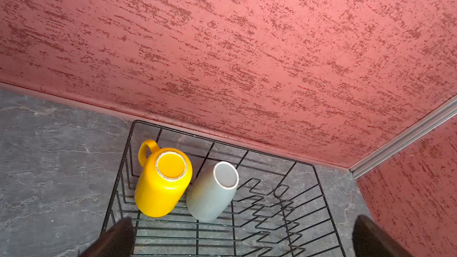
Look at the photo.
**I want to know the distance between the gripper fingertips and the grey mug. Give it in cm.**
32.2 centimetres.

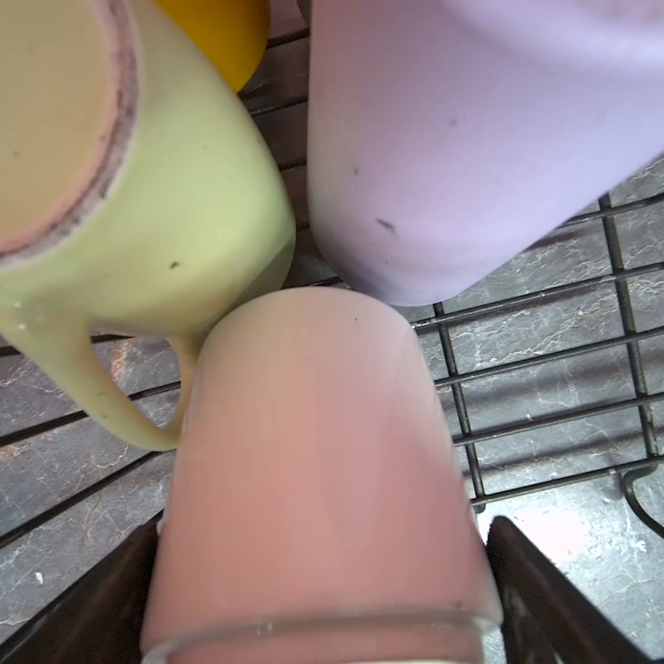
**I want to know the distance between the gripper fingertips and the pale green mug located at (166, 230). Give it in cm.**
7.8 centimetres.

